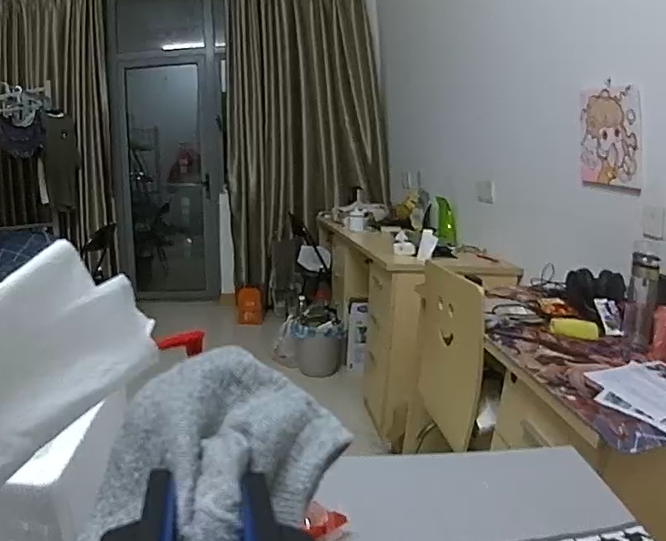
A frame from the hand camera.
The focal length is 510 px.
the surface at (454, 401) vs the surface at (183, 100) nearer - The surface at (454, 401)
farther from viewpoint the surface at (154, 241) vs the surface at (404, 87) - The surface at (154, 241)
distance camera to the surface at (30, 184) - 3.39m
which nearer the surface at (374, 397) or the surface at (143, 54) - The surface at (374, 397)
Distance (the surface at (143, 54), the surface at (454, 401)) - 3.60m
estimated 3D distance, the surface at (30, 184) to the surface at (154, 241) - 1.12m
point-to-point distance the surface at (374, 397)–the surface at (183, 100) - 2.81m
